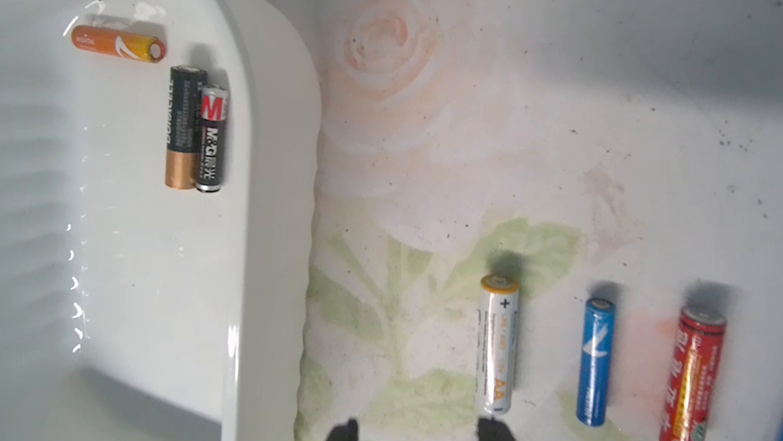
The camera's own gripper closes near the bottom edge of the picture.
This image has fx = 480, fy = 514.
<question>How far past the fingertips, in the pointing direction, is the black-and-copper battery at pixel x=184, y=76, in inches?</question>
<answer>Around 5.0 in</answer>
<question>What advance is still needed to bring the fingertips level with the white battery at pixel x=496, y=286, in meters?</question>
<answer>Around 0.077 m</answer>
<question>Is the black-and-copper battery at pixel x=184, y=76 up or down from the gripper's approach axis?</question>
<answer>Up</answer>
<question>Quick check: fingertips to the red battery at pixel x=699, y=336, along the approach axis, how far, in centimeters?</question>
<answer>Around 5.5 cm</answer>
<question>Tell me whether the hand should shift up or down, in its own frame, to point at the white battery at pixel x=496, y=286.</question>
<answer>Down</answer>
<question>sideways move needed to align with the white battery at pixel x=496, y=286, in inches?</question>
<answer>Right by 1.3 in</answer>
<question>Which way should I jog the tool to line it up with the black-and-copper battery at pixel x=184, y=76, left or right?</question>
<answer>Left</answer>
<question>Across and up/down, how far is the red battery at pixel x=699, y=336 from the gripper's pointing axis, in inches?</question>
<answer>Right by 3.8 in and down by 1.1 in</answer>
